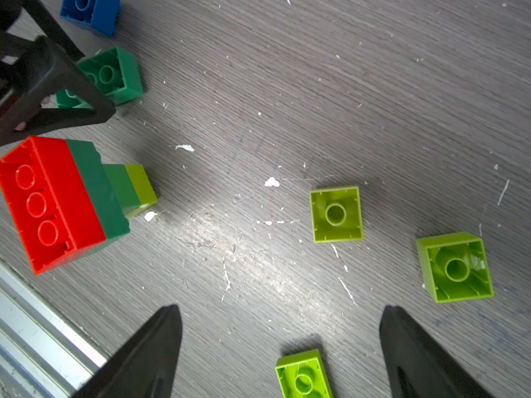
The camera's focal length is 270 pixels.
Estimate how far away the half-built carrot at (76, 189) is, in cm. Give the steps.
Real size ~ 6.5 cm
Edges: (56, 138), (100, 248)
Size in pixels = sqrt((100 - 56)**2 + (248 - 138)**2) = 118 px
Depth = focal length * real size / size in pixels = 270 * 6.5 / 118 = 14.9 cm
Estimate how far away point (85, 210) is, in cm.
15.5
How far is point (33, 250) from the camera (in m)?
0.148
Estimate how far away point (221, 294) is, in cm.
21.1
